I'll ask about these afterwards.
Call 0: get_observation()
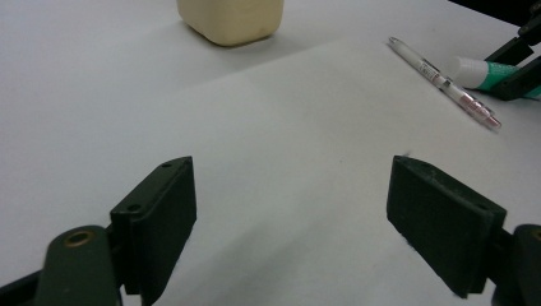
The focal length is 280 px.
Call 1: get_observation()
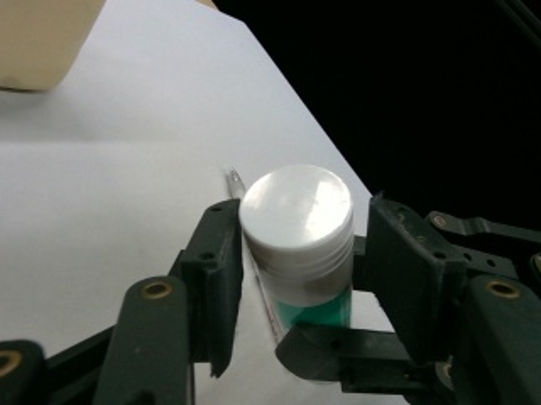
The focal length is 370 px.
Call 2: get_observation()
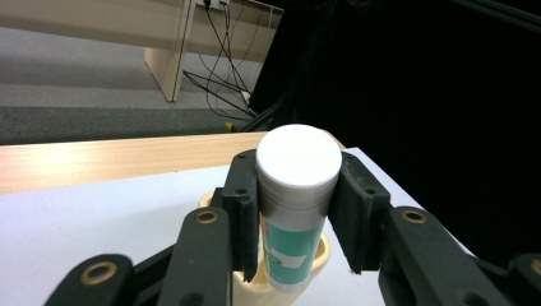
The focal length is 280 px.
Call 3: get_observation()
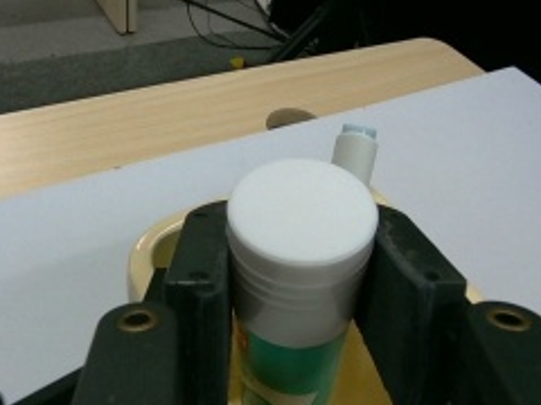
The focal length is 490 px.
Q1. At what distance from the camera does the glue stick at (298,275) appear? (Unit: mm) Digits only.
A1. 83

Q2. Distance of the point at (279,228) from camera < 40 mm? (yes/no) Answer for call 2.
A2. no

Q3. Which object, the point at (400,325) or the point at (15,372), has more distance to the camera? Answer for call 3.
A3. point at (15,372)

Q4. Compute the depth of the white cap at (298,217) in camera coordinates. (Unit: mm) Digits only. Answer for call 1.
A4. 91

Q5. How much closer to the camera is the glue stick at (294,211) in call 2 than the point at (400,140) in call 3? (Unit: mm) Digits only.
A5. 285

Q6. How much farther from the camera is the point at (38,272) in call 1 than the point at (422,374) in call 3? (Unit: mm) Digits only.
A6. 78

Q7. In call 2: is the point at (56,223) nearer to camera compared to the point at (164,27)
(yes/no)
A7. yes

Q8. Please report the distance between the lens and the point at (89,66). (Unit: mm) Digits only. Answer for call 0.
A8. 212

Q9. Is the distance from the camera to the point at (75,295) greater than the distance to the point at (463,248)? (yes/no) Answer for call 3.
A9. no

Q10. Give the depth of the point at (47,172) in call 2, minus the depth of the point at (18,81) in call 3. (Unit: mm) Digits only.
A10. -1055

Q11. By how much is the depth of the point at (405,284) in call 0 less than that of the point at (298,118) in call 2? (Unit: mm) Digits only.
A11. 1312

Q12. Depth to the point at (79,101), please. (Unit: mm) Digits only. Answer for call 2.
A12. 1441

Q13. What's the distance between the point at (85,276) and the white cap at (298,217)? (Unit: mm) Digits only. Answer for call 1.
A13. 123

